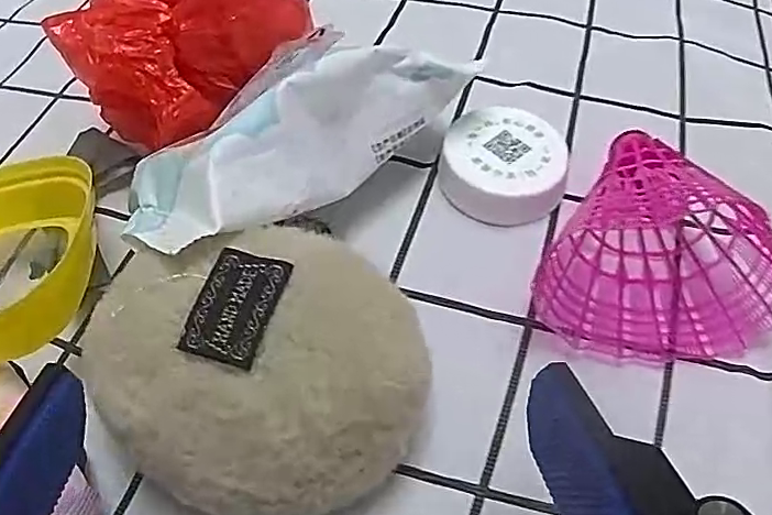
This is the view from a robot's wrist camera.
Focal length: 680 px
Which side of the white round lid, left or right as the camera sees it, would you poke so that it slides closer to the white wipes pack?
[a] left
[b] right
[b] right

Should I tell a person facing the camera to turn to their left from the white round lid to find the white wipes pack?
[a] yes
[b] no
[b] no

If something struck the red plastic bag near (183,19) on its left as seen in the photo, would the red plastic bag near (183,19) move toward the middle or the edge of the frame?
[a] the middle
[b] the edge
[a] the middle

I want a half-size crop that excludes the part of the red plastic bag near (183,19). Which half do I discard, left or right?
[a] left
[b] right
[a] left

